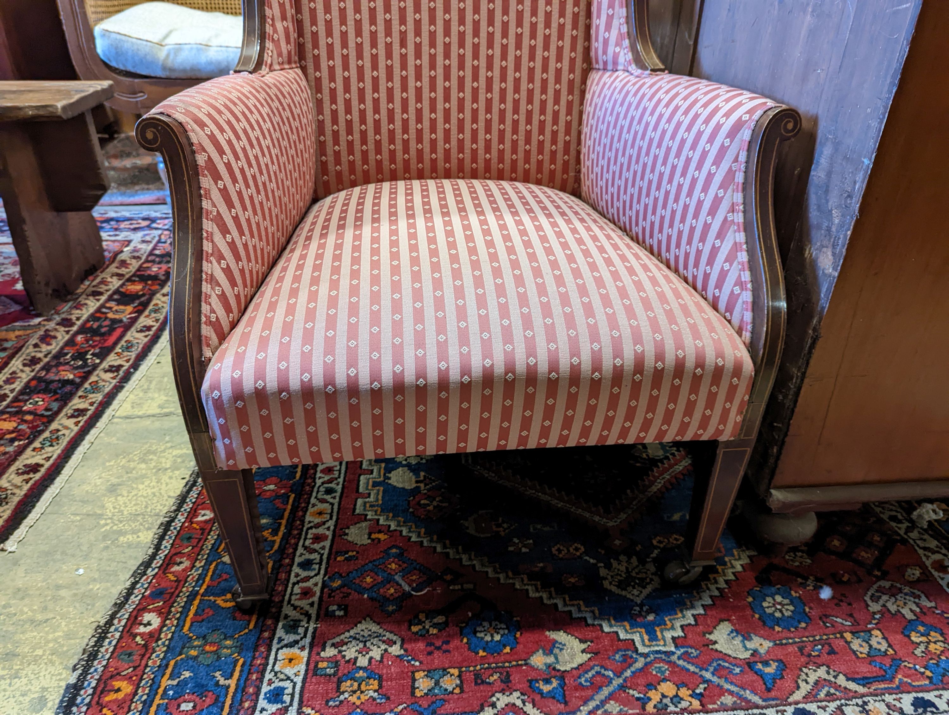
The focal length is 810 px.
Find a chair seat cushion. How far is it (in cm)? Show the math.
Position in the image: (468, 335)
Opposite edges: (221, 347), (734, 331)
Size in pixels = √((734 - 221)² + (347 - 331)²) = 513 px
Real size ≈ 53.0 cm
Depth = focal length × real size / size in pixels = 810 × 53.0 / 513 = 83.7 cm
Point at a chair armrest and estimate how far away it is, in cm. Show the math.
Position in the image: (239, 180)
Opposite edges: (205, 360), (248, 75)
Size in pixels = √((248 - 205)² + (360 - 75)²) = 288 px
Real size ≈ 31.2 cm
Depth = focal length × real size / size in pixels = 810 × 31.2 / 288 = 87.8 cm
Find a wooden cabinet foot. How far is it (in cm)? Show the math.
Position in the image: (779, 526)
Opposite edges: (742, 516), (813, 535)
Size in pixels = √((813 - 742)² + (535 - 516)²) = 73 px
Real size ≈ 9.4 cm
Depth = focal length × real size / size in pixels = 810 × 9.4 / 73 = 104.3 cm
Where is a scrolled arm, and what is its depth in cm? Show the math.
Position in the image: (677, 177)
Opposite edges: (627, 72), (749, 342)
Size in pixels = √((749 - 627)² + (342 - 72)²) = 296 px
Real size ≈ 34.5 cm
Depth = focal length × real size / size in pixels = 810 × 34.5 / 296 = 94.4 cm
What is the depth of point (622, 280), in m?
0.891
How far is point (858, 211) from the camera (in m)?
0.837
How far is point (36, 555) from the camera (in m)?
1.062
